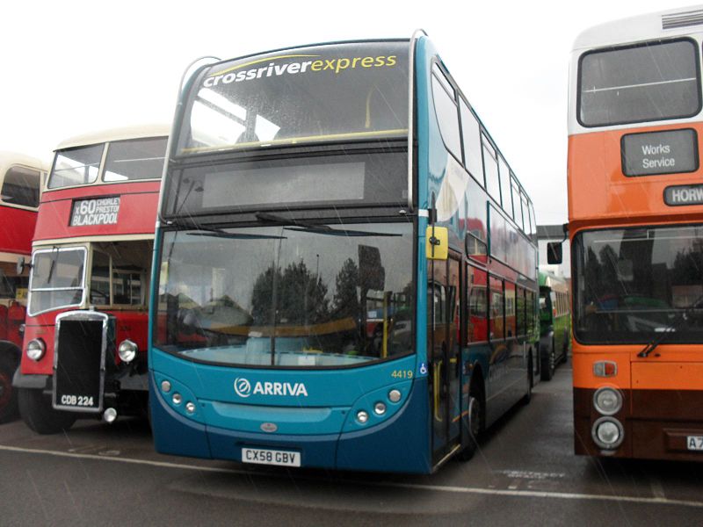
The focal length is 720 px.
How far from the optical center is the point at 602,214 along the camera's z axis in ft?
22.2

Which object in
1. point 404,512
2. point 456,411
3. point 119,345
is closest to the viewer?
point 404,512

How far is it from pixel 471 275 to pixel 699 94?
9.69 feet

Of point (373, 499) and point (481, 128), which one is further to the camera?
point (481, 128)

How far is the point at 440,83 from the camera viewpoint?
292 inches

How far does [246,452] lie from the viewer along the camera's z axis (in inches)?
249

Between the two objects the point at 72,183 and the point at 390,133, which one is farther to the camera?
the point at 72,183

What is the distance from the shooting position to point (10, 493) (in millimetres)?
6762

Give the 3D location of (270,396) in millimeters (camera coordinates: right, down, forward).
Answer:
(-697, 1142, 6211)

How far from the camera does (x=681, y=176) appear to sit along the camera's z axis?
6621 mm

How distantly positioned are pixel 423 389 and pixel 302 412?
105 centimetres

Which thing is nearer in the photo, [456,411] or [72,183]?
[456,411]

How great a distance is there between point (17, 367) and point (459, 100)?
7698mm

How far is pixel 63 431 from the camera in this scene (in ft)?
34.0

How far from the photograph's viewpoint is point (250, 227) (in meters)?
6.57

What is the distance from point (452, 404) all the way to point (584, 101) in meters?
3.24

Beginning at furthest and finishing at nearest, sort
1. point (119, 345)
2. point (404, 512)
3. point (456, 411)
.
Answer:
1. point (119, 345)
2. point (456, 411)
3. point (404, 512)

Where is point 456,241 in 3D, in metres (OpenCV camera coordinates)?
(1.08, -0.22, 7.45)

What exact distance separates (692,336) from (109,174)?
7.63 m

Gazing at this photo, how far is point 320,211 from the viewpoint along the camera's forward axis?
6414 mm

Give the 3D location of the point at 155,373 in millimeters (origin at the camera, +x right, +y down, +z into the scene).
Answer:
(-1826, 1025, 6734)

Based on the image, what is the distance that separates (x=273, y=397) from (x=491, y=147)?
19.9ft

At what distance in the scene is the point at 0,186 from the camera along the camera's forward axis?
11.8 m
